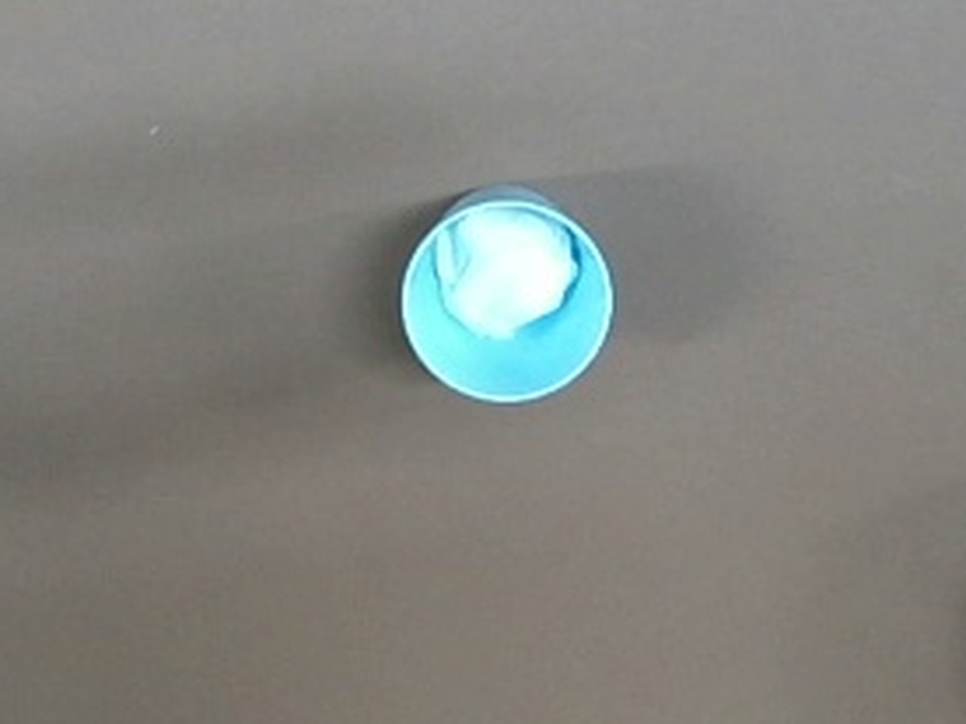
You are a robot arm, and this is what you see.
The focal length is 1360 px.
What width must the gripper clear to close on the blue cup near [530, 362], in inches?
3.3in.
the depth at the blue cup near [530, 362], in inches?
21.5in.
